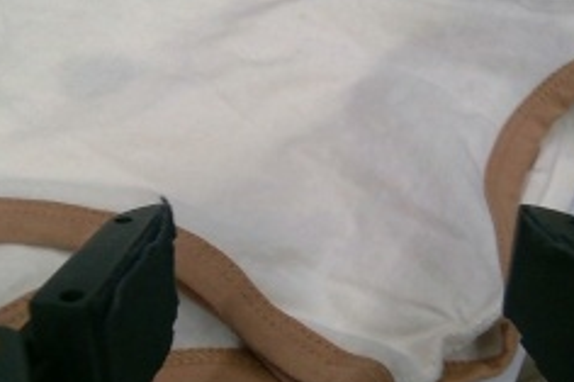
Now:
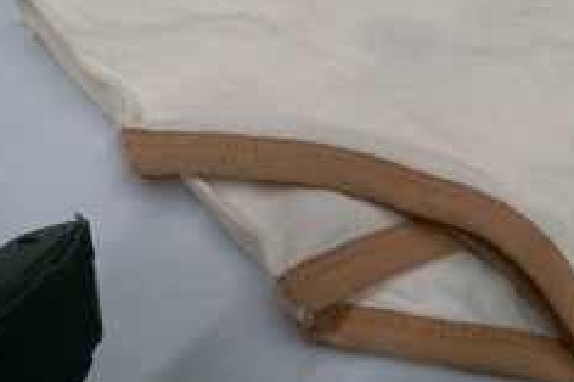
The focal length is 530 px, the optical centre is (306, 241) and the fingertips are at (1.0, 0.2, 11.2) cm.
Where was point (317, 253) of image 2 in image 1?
out of view
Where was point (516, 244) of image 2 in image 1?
[187, 267]
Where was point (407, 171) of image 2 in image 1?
[89, 212]
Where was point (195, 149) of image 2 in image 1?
out of view
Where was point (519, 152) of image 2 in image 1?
[207, 174]
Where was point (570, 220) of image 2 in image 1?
[248, 232]
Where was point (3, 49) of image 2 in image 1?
out of view
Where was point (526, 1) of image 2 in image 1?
[226, 23]
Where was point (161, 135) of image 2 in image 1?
out of view
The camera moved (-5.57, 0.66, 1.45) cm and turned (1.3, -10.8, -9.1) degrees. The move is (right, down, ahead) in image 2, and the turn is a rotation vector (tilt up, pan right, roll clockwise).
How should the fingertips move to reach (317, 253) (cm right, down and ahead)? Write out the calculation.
Match in image 1: out of view, so can't triangulate
Estimated depth ≈ 12.5 cm
Right of the camera = (x − centre x) × depth ÷ focal length = (317 − 306) × 12.5 ÷ 530 = 0.3 cm
Down from the camera = (y − centre y) × depth ÷ focal length = (253 − 241) × 12.5 ÷ 530 = 0.3 cm
From the fingertips = (right, down, depth) − fingertips = (0.3, 0.3, 12.5) − (1.0, 0.2, 11.2) = (-0.7, 0.1, 1.3) cm
If I closed now, would that point be between the fingertips? maybe
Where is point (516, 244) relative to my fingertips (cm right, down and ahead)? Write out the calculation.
Match in image 1: (187, 267)
Lens distortion: small
Without the rotation = (187, 267) rotated by (-1.3, 10.8, 9.1) degrees = (285, 267)
Parallax in x = 285 − 516 = -231 px
Pixels from centre = 285 − 306 = -21 px
Depth = (focal length × move right − pixels from centre × move ahead) ÷ parallax = (530 × (-5.57) − (-21) × 1.45) ÷ (-231) = (-2952.1 − (-30.45)) ÷ (-231) = -2921.65 ÷ (-231) = 12.6 cm
Right of the camera = (x − centre x) × depth ÷ focal length = (516 − 306) × 12.6 ÷ 530 = 5.0 cm
Down from the camera = (y − centre y) × depth ÷ focal length = (244 − 241) × 12.6 ÷ 530 = 0.1 cm
From the fingertips = (right, down, depth) − fingertips = (5.0, 0.1, 12.6) − (1.0, 0.2, 11.2) = (4.0, -0.1, 1.4) cm
If I closed now, would that point be between the fingertips? maybe
